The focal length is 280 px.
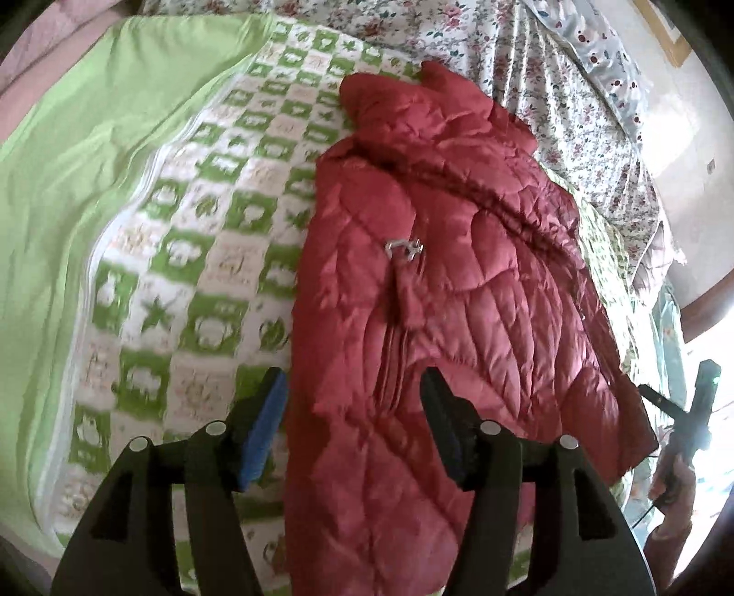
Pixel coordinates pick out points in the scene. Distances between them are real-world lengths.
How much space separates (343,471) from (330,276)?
0.113 metres

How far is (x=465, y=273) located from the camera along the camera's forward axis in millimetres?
233

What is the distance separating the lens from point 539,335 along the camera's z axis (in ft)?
0.848

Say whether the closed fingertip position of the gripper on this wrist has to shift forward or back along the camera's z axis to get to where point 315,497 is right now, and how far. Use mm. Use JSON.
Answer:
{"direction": "back", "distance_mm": 29}

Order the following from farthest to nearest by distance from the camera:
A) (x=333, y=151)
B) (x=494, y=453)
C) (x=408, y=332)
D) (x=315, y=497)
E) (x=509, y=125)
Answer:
(x=509, y=125)
(x=333, y=151)
(x=408, y=332)
(x=315, y=497)
(x=494, y=453)

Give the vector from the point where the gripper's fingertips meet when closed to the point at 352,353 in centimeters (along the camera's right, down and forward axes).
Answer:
(-0.1, -0.6, 2.2)

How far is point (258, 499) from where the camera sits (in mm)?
132

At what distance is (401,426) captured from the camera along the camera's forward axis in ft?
0.476

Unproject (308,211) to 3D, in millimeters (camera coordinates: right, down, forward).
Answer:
(-39, -77, 235)

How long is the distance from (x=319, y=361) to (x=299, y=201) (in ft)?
0.510

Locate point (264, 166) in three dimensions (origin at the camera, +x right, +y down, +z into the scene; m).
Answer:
(-0.084, -0.126, 0.237)

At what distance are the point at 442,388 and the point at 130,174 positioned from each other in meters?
0.286

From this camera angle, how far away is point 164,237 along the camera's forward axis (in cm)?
17.2

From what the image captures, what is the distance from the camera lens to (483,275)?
24.5 cm

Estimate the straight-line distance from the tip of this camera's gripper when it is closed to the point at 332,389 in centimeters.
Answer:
1.4

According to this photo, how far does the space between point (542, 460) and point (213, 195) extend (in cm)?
26.1

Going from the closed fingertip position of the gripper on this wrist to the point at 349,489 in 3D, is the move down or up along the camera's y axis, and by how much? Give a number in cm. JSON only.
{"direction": "down", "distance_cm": 5.1}

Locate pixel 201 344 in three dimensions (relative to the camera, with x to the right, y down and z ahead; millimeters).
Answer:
(-96, 28, 159)

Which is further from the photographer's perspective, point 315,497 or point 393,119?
point 393,119

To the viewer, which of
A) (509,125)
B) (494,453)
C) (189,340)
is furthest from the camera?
(509,125)

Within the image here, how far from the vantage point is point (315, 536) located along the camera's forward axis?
0.091m

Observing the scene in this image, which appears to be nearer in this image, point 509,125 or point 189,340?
point 189,340

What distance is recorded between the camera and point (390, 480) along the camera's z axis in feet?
0.389

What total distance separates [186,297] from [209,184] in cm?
10.5

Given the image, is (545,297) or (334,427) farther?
(545,297)

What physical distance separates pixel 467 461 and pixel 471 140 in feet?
1.074

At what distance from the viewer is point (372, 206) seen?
22.5cm
